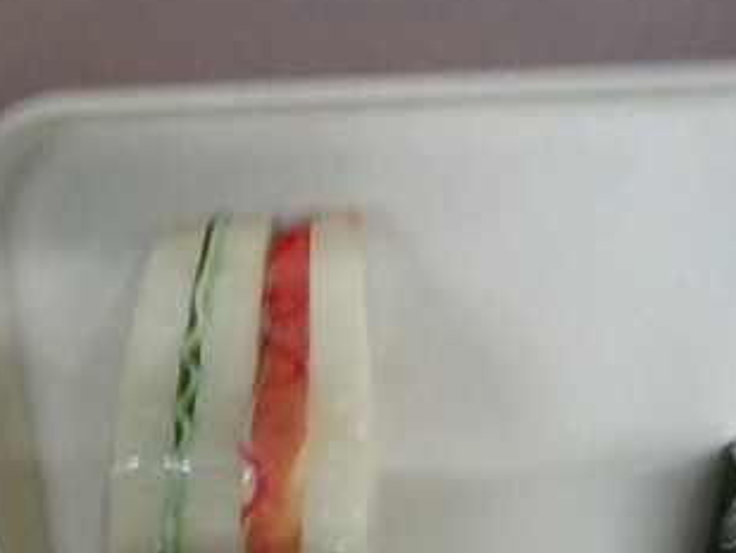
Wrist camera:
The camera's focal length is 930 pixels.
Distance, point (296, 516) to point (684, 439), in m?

Looks like 0.108 metres.

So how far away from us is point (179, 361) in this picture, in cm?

Its depth is about 18.3 centimetres.

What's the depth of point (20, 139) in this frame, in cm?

It's 20.6 centimetres away.

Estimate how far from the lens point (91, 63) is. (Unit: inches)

Approximately 8.1 inches.

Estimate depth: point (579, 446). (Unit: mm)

Close to 226 millimetres.

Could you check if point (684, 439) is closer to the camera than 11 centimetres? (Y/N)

N

